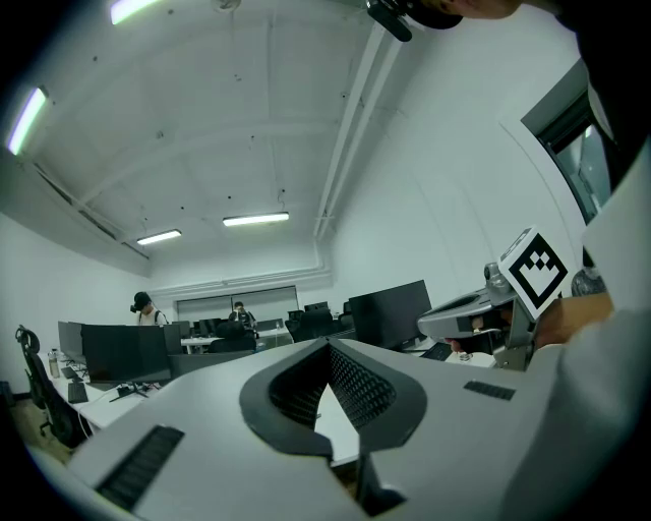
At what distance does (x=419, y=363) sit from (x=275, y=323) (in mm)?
4015

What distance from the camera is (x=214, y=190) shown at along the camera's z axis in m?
2.404

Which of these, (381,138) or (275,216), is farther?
(275,216)

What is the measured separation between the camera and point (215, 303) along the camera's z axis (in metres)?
3.706

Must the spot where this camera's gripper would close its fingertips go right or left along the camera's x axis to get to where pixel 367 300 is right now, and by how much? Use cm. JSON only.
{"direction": "right", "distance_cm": 25.4}

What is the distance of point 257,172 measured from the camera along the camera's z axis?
7.709ft

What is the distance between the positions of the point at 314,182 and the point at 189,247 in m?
3.839

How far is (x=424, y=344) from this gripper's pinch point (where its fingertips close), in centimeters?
121.1

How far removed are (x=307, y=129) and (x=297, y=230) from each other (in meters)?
2.666

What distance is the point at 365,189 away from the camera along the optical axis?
2.065m

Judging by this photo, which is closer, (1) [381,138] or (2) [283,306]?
(1) [381,138]

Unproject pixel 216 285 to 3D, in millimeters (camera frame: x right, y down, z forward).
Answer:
(-2719, 603, 3374)

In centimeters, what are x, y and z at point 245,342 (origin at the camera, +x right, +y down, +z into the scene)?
(-82.9, 85.4, 140.5)

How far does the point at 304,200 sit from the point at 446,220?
2883mm

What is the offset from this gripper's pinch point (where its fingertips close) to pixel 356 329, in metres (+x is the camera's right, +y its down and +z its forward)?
(0.176, 0.336, 0.720)

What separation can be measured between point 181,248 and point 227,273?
5.744 ft

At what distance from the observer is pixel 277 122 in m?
1.605

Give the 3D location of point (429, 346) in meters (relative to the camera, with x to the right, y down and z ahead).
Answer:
(0.732, 0.592, 0.865)

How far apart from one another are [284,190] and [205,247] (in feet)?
8.951

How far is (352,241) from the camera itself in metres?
2.750

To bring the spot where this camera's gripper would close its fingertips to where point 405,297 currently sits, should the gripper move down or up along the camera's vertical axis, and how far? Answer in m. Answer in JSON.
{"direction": "down", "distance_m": 0.191}

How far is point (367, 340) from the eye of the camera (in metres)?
0.817

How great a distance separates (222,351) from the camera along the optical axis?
1322mm

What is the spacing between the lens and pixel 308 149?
7.070 feet

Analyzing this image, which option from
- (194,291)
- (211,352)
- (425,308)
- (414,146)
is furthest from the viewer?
(194,291)

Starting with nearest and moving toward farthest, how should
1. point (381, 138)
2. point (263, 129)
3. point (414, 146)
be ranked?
point (414, 146), point (381, 138), point (263, 129)

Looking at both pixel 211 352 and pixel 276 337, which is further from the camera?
pixel 276 337
